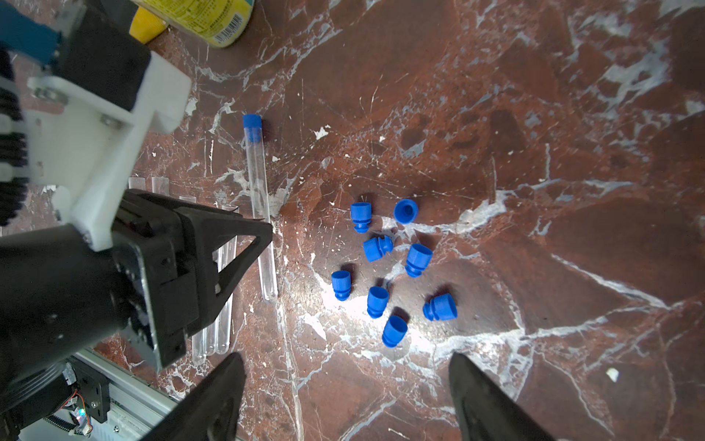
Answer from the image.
What's the distance between the gripper's fingertips and the bright-blue plastic stopper at (380,245) in centimeters? Reply in plain English. 9.7 cm from the fingertips.
What about the test tube at (253,121), within 40 cm of the jaw tips? Yes
Does the TCP fall short of the blue stopper at (439,309) after 8 cm along its heading? No
Should the hand be moved left or right to match up with the blue stopper at (439,309)? Reply in plain English. right
